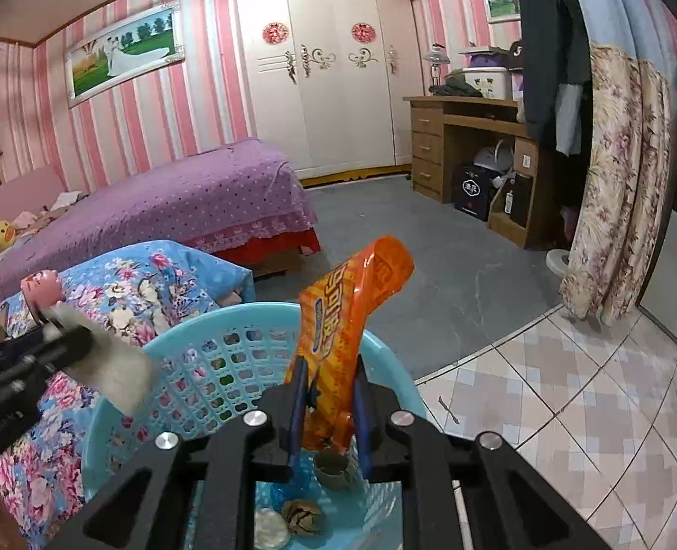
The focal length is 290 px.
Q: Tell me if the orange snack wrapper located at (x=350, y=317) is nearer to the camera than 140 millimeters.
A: yes
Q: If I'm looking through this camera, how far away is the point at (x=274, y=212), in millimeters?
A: 1027
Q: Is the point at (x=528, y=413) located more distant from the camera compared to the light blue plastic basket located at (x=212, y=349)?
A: yes
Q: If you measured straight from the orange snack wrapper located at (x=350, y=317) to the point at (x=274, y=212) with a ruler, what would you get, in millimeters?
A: 978
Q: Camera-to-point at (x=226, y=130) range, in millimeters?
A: 2499
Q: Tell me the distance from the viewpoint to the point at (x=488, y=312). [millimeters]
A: 955
